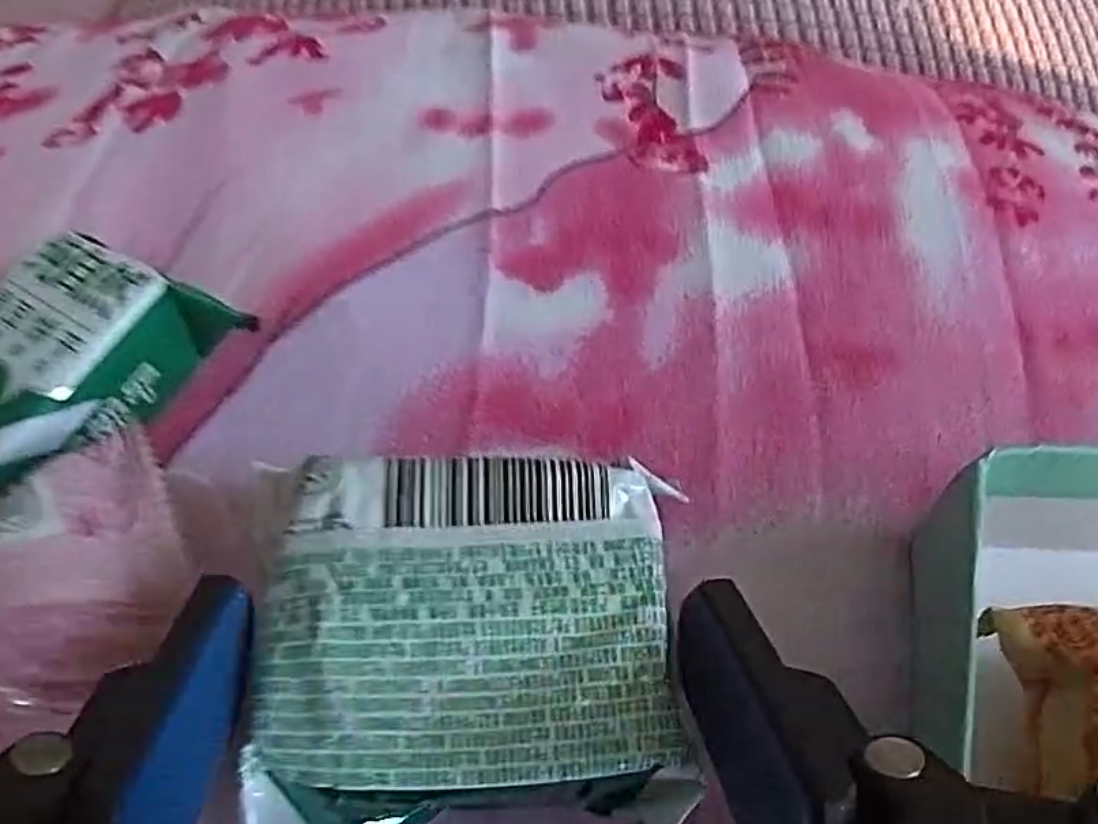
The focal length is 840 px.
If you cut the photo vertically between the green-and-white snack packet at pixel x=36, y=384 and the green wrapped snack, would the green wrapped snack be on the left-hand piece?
No

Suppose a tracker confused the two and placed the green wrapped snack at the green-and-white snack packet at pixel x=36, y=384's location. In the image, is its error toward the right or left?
Left

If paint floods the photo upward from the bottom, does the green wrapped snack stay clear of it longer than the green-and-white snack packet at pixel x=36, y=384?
No

